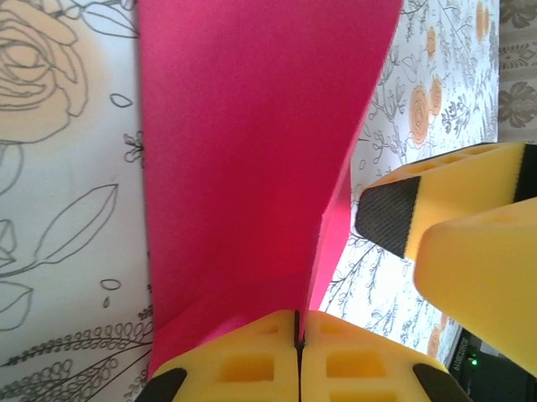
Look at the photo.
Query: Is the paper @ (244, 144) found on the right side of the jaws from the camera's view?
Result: Nope
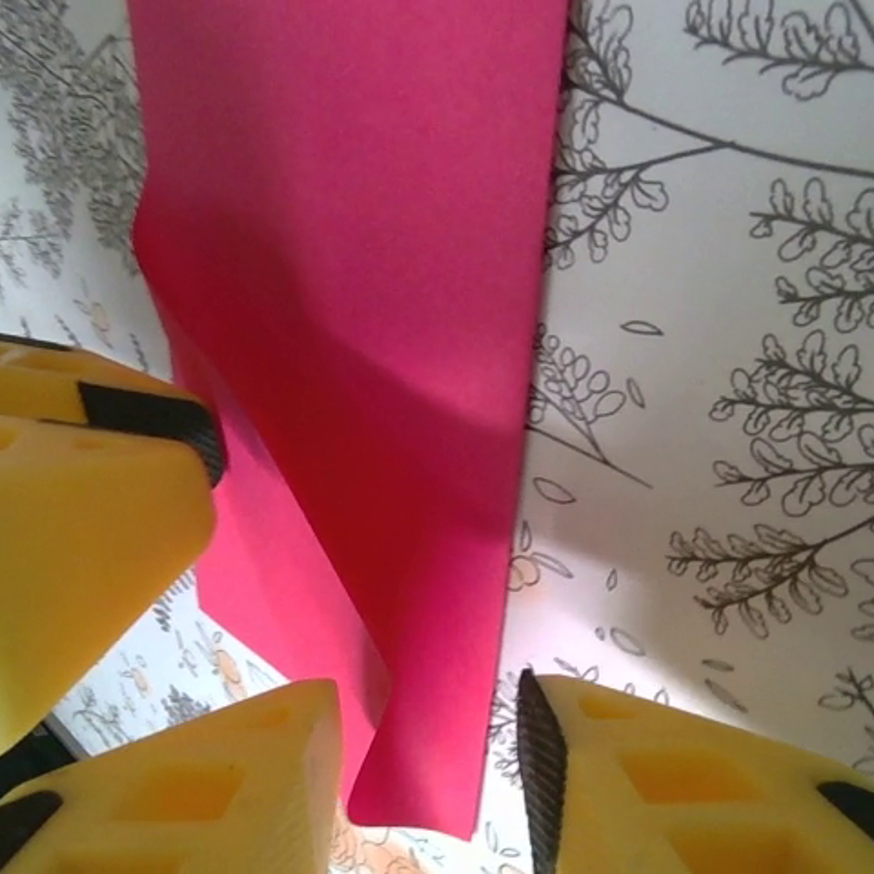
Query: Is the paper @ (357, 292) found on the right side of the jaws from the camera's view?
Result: Nope
